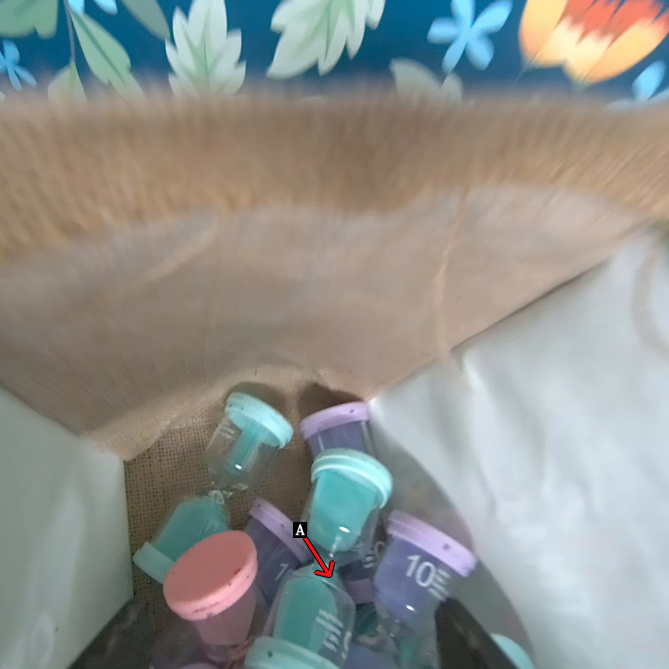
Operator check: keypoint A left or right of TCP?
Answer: right
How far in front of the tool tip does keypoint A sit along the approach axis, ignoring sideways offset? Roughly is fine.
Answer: about 3 inches
